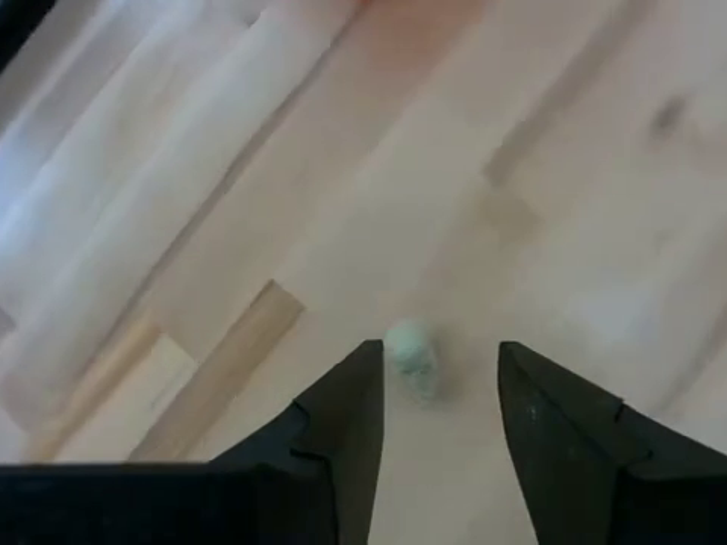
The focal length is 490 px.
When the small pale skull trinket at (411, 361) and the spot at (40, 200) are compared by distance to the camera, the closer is the small pale skull trinket at (411, 361).
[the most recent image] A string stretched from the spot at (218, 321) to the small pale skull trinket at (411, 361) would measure 4 inches.
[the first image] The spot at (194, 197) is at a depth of 9 inches.
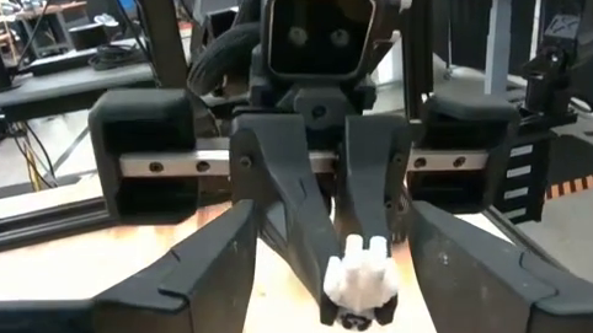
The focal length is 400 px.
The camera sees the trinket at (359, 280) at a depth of 4 inches.
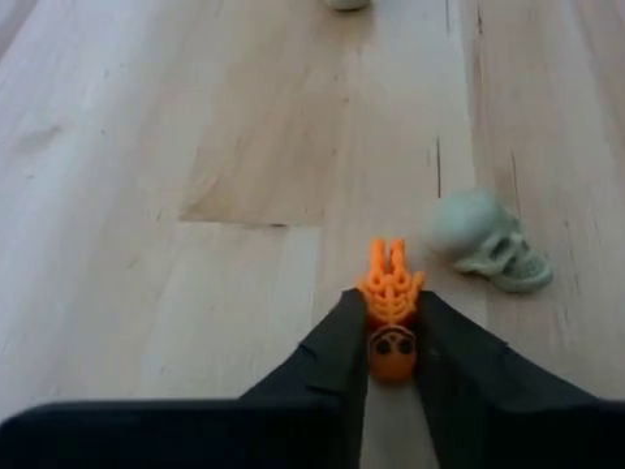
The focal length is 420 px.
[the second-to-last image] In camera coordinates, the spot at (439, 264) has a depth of 3 inches.
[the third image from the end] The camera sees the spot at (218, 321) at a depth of 9 inches.
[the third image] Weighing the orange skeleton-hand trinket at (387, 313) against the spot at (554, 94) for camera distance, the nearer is the orange skeleton-hand trinket at (387, 313).
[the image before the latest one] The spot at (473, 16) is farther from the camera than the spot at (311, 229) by 110 inches.
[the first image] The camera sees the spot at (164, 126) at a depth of 10 inches.
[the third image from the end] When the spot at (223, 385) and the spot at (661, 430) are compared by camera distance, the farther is the spot at (223, 385).
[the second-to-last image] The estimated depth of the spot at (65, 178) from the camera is 111 inches.
